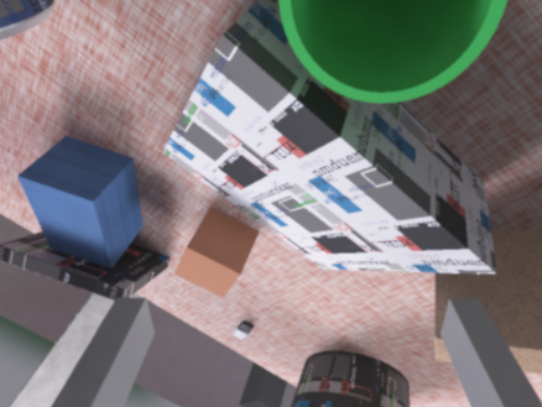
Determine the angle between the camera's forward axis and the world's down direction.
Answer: 47 degrees
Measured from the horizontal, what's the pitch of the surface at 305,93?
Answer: 90 degrees
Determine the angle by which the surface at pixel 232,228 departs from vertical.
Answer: 0 degrees
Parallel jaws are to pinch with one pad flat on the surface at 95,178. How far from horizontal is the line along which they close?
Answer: 0 degrees
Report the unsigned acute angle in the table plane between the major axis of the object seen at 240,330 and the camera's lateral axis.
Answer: 66 degrees
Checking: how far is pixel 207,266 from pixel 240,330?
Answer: 15 centimeters
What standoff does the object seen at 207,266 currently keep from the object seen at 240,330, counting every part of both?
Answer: 10 centimeters
